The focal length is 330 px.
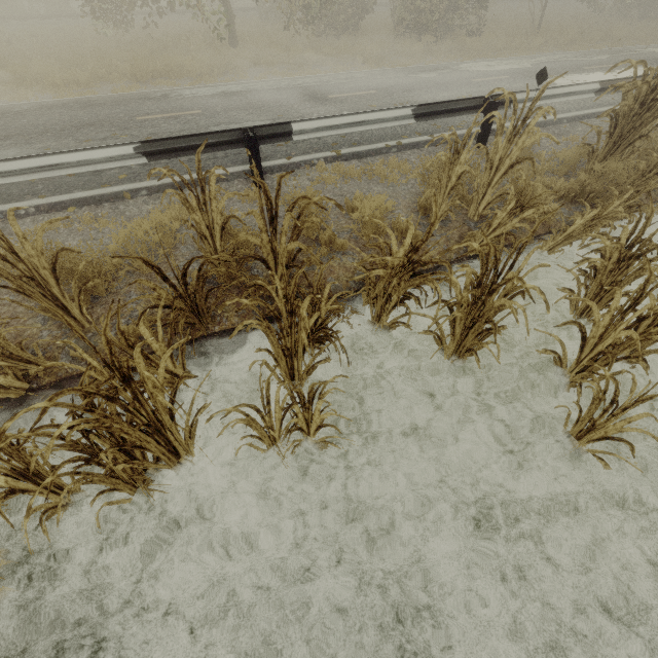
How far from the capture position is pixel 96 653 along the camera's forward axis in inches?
90.4

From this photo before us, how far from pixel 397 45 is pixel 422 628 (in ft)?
69.3

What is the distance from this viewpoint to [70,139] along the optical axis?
7.05 m

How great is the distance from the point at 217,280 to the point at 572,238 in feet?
15.9

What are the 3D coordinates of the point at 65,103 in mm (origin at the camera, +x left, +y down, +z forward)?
(7408, -6340, 9242)

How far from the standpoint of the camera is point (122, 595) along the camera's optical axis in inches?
98.8

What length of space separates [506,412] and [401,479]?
4.73 ft

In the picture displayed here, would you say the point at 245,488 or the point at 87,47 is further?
the point at 87,47

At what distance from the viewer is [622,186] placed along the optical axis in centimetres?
527

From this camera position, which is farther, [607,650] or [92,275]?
[92,275]

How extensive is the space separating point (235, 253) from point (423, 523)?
3406 millimetres

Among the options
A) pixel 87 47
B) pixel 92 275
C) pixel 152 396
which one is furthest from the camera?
pixel 87 47

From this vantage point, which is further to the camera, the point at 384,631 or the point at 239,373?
the point at 239,373

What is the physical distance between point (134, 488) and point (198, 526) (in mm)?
632

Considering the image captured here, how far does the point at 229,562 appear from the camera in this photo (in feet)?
8.73

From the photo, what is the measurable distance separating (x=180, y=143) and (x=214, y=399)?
4.24 meters

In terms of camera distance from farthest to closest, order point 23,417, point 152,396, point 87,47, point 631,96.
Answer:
point 87,47, point 631,96, point 23,417, point 152,396

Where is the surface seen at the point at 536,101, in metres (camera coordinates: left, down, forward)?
(-2.49, -2.74, 3.96)

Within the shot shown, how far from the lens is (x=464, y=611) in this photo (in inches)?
97.6

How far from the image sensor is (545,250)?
5.09 metres

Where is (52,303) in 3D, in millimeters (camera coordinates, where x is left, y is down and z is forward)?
(2742, -250, 3268)

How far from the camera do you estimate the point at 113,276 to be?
170 inches

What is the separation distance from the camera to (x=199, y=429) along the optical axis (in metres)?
3.42
